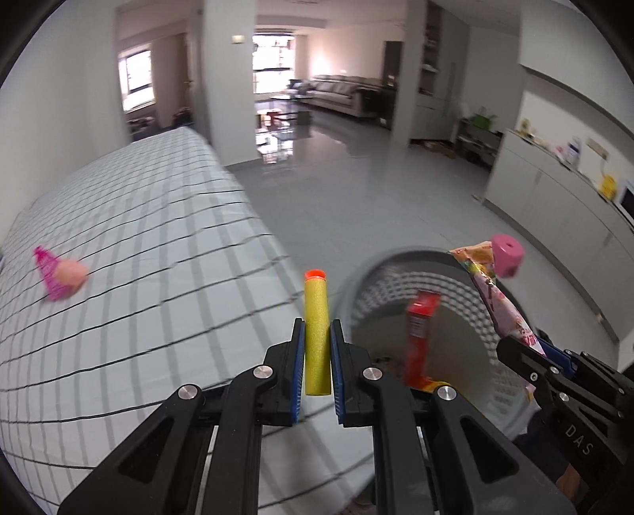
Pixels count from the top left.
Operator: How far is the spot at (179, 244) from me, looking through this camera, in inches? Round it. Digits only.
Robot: 10
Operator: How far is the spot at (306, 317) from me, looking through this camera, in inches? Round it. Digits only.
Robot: 5
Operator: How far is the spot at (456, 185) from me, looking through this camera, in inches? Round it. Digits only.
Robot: 87
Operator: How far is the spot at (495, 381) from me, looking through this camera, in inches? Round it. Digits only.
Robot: 9
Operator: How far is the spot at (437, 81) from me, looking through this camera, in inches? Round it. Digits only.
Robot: 94
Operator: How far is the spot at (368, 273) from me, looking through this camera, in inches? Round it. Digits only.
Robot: 11
